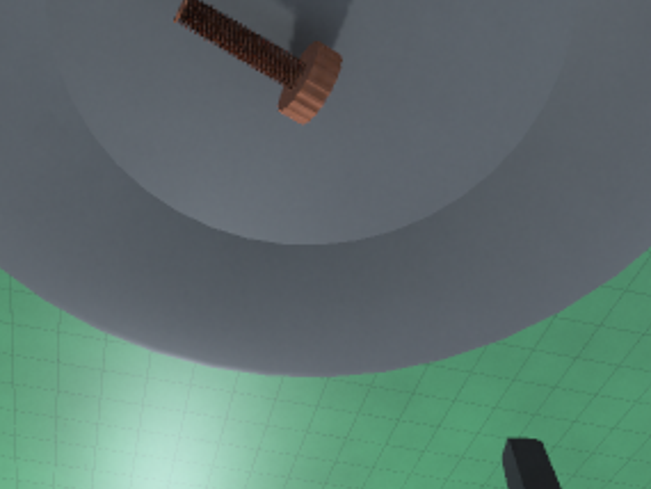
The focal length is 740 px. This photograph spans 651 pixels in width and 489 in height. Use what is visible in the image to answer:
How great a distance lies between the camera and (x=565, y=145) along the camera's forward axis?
0.20 m

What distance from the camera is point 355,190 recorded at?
0.712ft

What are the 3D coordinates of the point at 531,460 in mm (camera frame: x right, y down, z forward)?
(31, 33, 113)

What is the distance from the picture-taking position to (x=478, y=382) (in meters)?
0.28

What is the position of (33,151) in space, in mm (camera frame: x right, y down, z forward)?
(-80, -25, 200)

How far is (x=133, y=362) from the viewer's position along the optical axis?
266 millimetres

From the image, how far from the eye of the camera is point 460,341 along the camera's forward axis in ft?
0.79

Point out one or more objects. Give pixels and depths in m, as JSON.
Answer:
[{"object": "bolt", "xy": [295, 76], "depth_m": 0.181}, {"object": "plate", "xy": [437, 135], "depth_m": 0.206}]

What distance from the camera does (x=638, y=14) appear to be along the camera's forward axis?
183 millimetres

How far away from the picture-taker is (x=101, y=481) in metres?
0.31

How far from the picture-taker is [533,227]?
218 millimetres
